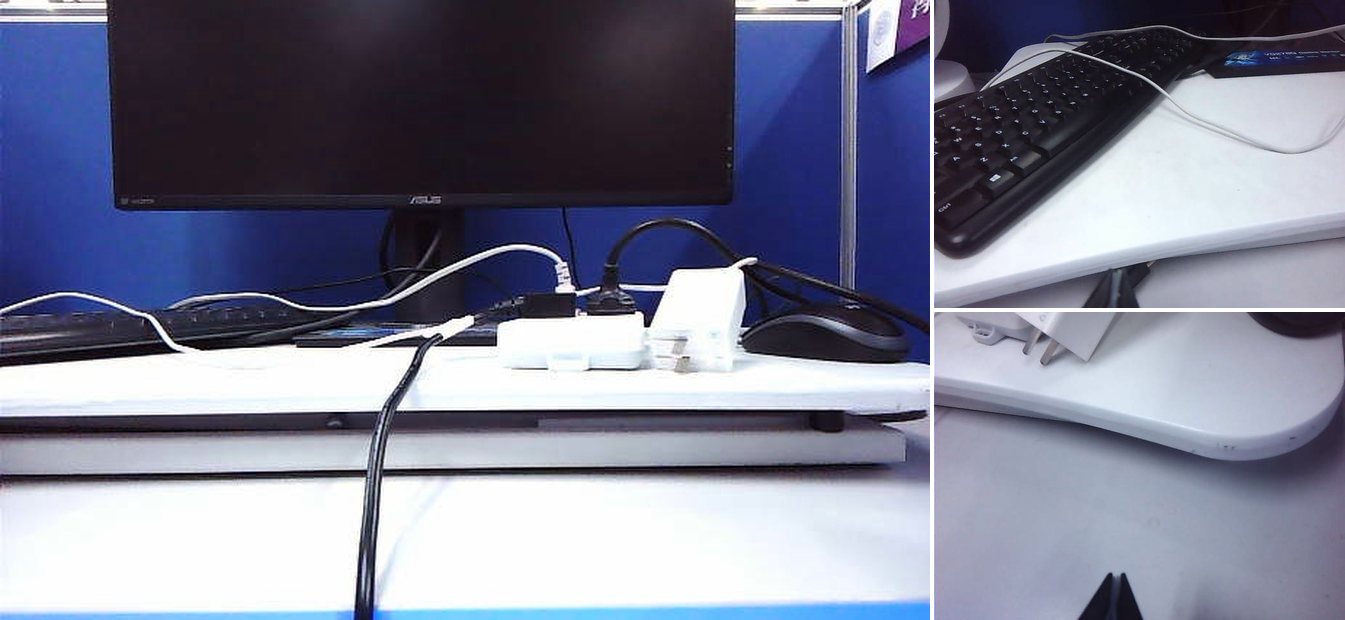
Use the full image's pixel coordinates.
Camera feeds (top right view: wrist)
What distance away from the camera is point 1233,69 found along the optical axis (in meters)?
0.376

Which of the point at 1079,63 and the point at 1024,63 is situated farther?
the point at 1024,63

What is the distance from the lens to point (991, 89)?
28.2 cm

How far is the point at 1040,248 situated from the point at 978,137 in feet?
0.349

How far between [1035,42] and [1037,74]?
241 millimetres

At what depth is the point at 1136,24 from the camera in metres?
0.465

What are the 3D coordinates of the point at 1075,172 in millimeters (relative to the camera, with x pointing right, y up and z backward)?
(-54, -14, -228)

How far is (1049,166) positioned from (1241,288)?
0.497 ft

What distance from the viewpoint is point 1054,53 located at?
17.48 inches

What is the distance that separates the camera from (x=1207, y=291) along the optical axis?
18.3 centimetres

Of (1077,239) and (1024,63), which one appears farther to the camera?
(1024,63)

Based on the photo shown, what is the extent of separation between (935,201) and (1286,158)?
252mm

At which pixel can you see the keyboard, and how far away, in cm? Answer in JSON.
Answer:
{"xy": [1043, 122], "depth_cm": 23.5}

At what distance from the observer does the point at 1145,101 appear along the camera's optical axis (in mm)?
298

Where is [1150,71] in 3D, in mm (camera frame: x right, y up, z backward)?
(6, 93, -327)

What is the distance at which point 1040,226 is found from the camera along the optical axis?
187 mm

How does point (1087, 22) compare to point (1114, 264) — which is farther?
point (1087, 22)

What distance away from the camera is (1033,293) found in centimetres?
17.8
